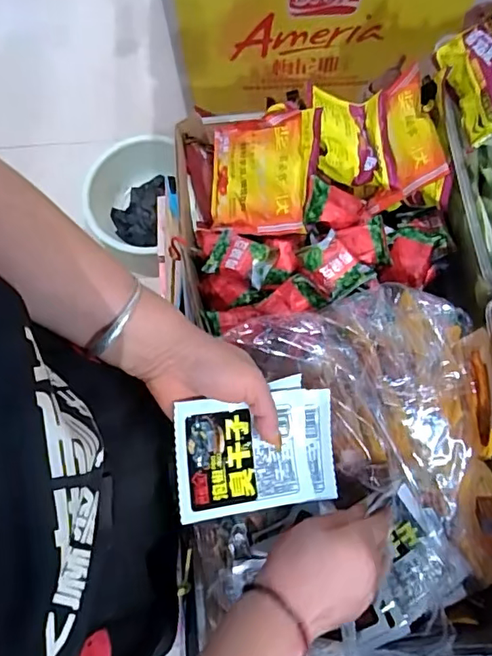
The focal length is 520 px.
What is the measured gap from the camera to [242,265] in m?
0.537

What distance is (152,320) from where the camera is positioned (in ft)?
1.265

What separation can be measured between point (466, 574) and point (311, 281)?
324 mm

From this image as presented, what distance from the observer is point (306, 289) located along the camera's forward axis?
0.528 m

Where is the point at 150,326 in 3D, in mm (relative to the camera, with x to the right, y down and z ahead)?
(-70, -1, 385)

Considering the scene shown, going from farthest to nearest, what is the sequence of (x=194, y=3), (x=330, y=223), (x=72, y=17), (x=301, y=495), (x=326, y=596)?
(x=72, y=17)
(x=194, y=3)
(x=330, y=223)
(x=301, y=495)
(x=326, y=596)

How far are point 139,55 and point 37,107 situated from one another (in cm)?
43.0

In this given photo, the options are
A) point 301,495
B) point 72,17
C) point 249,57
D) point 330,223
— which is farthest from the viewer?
point 72,17

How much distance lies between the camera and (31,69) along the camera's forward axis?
5.486ft

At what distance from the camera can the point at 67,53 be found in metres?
1.616

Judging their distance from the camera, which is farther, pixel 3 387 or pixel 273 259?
pixel 273 259

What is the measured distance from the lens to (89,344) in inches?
14.98

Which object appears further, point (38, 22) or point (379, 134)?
point (38, 22)

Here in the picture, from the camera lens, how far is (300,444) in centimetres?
44.8

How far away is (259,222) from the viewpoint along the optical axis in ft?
1.853

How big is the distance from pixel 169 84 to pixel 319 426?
148.6 centimetres

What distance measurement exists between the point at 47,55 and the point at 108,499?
5.679 feet

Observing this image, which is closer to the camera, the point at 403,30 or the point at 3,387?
the point at 3,387

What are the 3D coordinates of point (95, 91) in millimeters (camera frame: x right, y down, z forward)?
(-492, -774, 1693)

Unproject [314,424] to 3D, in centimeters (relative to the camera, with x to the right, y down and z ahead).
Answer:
(6.0, 8.5, 45.3)

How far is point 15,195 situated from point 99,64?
152.3 cm

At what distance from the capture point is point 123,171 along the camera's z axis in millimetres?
1372

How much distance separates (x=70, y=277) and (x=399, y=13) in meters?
0.919
